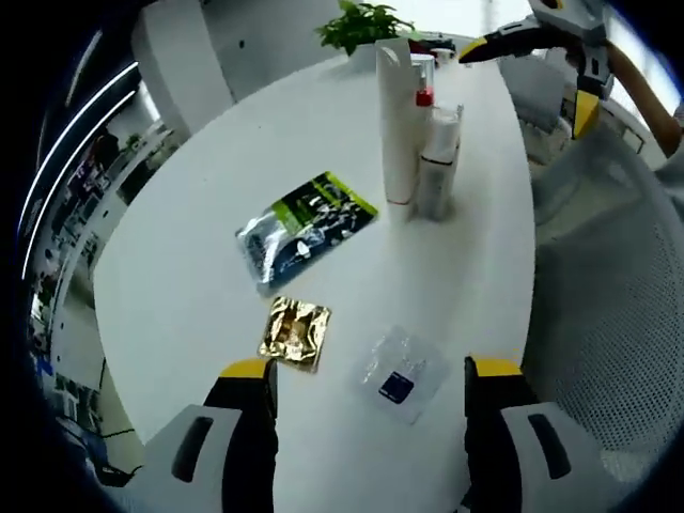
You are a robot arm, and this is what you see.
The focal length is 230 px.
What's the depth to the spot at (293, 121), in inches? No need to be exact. 18
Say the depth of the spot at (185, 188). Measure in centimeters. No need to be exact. 39
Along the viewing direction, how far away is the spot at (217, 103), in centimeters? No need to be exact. 168
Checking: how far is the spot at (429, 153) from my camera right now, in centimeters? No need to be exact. 17
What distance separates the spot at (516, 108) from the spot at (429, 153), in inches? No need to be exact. 55
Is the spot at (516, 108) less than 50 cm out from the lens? no
